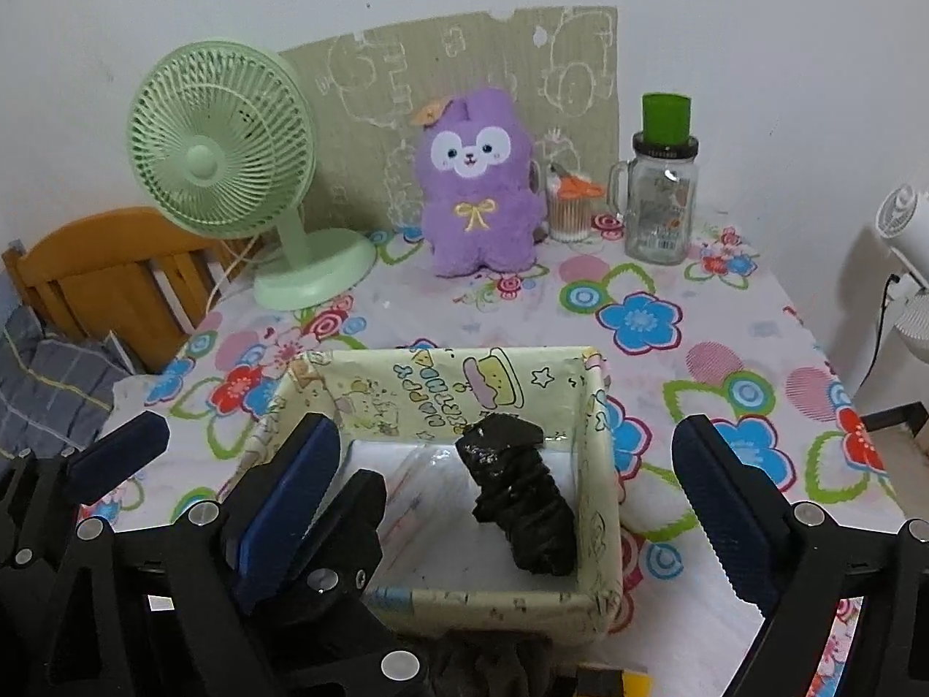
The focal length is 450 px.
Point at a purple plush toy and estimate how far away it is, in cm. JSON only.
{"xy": [481, 212], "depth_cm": 47.6}
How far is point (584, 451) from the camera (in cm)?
22.9
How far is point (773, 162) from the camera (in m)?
0.548
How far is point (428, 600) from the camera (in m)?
0.146
